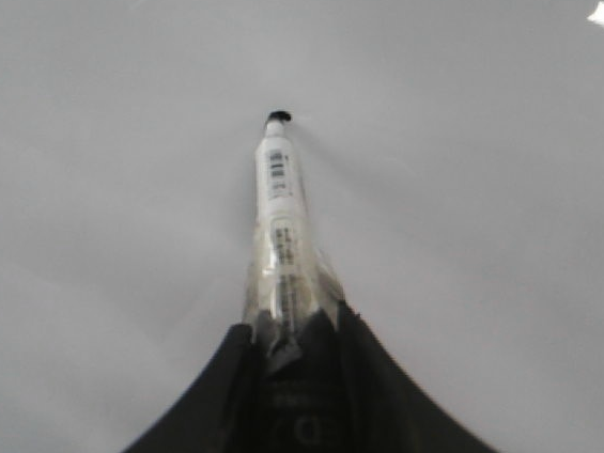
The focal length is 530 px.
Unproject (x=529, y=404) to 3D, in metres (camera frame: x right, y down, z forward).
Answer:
(0.084, 0.066, 0.200)

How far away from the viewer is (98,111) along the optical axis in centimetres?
22.9

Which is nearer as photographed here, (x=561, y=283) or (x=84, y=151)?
(x=561, y=283)

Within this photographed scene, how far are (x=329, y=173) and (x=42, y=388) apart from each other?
0.22 m

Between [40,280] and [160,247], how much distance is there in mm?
80

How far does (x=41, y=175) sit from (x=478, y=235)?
197mm

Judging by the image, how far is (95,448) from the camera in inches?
12.31

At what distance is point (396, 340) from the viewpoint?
21.0 centimetres

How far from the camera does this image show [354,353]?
0.320 feet

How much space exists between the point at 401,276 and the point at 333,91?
7.8cm

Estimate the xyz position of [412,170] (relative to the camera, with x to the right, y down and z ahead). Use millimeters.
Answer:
(42, -22, 204)

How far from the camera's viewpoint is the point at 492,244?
0.20 m

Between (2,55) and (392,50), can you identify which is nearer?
(392,50)

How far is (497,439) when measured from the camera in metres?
0.21

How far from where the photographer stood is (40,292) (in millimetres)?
277

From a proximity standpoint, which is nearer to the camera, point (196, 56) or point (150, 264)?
point (196, 56)

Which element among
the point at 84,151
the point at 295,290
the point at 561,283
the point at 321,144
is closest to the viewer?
the point at 295,290

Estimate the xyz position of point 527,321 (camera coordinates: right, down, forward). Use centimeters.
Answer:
(8.1, 3.4, 19.3)

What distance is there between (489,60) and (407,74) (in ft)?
0.10

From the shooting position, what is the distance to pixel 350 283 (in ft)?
0.70

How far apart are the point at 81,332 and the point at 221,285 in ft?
0.30

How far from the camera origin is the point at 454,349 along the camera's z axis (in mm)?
202

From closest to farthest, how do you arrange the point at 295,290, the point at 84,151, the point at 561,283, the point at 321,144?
the point at 295,290, the point at 561,283, the point at 321,144, the point at 84,151
